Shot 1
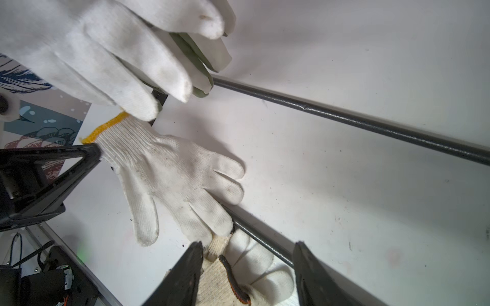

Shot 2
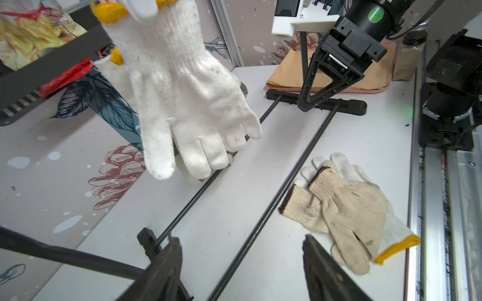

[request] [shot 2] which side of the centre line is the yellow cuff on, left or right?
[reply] Right.
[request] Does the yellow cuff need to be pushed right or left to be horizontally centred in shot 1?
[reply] Right.
